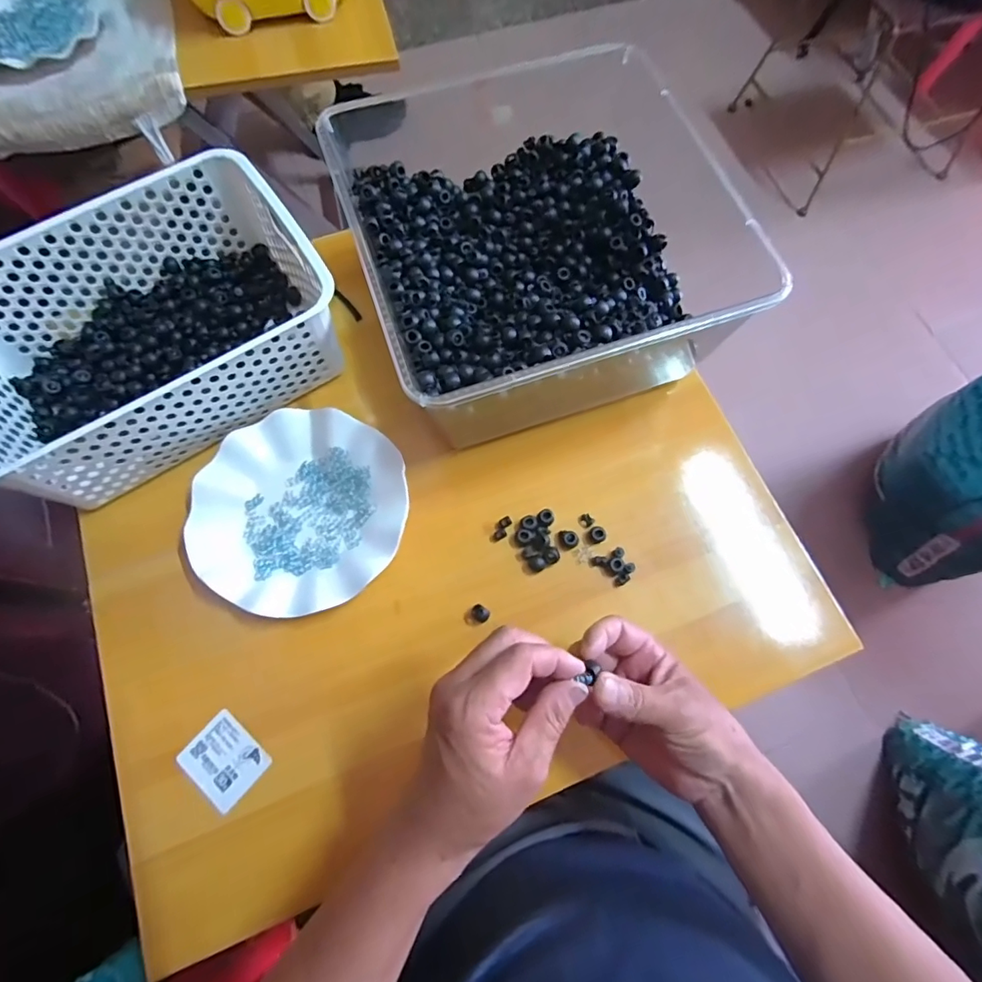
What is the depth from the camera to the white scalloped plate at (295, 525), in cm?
45.2
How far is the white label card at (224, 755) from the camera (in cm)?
40.2
